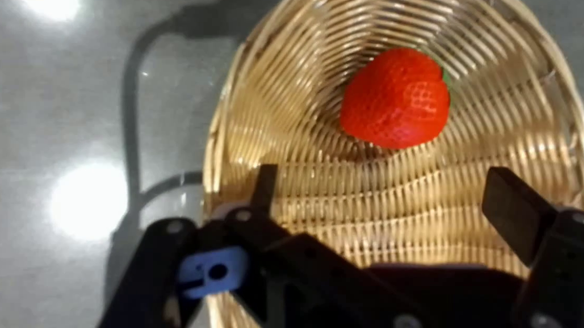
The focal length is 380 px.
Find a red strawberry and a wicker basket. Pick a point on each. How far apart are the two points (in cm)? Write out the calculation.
Red strawberry: at (395, 106), depth ≈ 15.9 cm
Wicker basket: at (386, 203), depth ≈ 20.4 cm
Gap across the image ≈ 4.8 cm
Depth gap = 20.4 - 15.9 = 4.5 cm
Distance = √(gap across the image² + depth gap²) = √(4.8² + 4.5²) = 6.6 cm
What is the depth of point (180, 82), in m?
0.18
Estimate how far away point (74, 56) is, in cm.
16.9
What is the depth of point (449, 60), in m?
0.19
